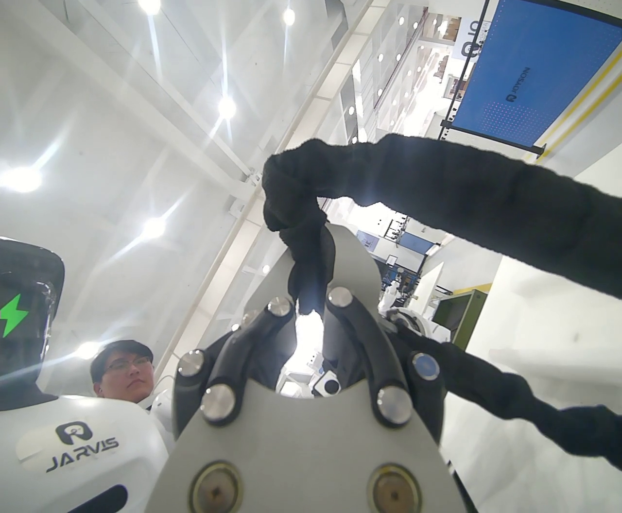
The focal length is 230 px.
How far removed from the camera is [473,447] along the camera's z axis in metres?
0.367

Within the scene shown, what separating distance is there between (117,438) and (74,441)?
5.0cm

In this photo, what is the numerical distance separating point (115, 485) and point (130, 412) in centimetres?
11.8

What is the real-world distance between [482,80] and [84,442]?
3.135 meters

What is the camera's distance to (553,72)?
168.2 centimetres

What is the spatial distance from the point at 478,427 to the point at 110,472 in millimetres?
537

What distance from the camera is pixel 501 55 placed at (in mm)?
1791

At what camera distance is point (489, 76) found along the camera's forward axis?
198.0cm

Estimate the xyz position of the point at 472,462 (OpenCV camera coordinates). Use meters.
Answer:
(0.267, 0.355, 0.352)

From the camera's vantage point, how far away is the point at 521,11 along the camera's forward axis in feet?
4.833

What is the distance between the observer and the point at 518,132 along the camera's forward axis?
2269mm

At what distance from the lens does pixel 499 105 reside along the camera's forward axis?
2.146m

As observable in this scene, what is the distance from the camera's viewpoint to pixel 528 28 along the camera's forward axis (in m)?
1.536

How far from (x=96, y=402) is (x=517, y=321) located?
67.8 centimetres

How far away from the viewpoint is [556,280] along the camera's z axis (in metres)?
0.321

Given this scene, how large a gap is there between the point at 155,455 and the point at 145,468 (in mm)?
29

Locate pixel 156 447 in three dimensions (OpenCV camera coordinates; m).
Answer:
(-0.206, 0.266, 0.287)

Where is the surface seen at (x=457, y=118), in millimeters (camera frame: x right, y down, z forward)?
(1631, -1430, 2479)
